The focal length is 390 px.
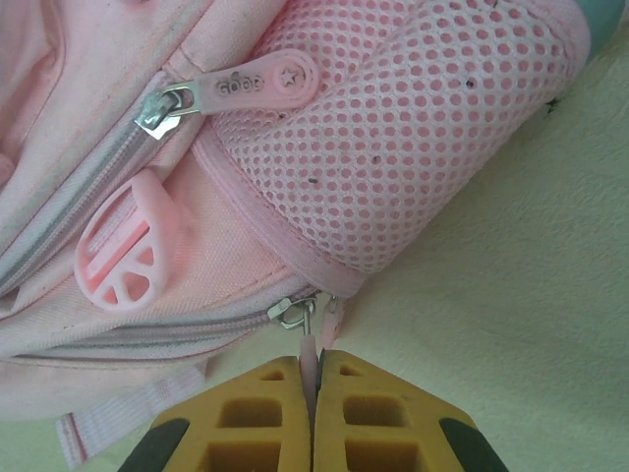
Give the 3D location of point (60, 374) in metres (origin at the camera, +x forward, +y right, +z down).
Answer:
(0.120, -0.081, 0.044)

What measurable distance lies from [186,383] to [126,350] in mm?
42

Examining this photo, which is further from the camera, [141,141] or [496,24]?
[141,141]

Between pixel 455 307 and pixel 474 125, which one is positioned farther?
pixel 455 307

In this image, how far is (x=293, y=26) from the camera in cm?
9.0

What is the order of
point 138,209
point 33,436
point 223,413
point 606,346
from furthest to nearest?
point 33,436 > point 138,209 > point 606,346 > point 223,413

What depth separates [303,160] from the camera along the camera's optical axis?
121 millimetres

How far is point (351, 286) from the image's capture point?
0.100 m

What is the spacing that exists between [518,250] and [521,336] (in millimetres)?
25

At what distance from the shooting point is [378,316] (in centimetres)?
12.7

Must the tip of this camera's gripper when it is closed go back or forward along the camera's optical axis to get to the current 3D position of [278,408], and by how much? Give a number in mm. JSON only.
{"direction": "back", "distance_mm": 23}

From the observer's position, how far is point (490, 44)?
0.076 meters

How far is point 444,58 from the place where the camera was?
0.078 m

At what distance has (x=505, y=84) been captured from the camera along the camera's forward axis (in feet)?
0.257

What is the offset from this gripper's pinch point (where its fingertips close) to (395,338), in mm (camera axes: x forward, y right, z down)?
(31, 25, -2)

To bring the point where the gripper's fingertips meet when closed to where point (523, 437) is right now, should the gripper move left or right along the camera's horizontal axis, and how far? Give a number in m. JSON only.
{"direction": "right", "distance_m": 0.057}

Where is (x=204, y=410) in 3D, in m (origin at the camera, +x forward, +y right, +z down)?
(0.066, -0.019, 0.030)

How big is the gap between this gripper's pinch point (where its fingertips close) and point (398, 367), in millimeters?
40

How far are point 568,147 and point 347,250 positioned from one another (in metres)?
0.069

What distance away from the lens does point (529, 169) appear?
109 millimetres

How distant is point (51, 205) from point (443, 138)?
0.148 meters

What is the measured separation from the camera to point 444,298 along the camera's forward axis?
0.118 meters

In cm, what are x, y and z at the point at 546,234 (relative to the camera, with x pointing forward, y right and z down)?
(10.7, 6.5, 0.0)

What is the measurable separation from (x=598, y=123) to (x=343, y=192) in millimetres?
74

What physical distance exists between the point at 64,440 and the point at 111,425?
0.031 meters

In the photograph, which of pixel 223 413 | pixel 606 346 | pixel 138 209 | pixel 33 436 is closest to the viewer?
pixel 223 413

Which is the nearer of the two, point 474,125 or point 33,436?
point 474,125
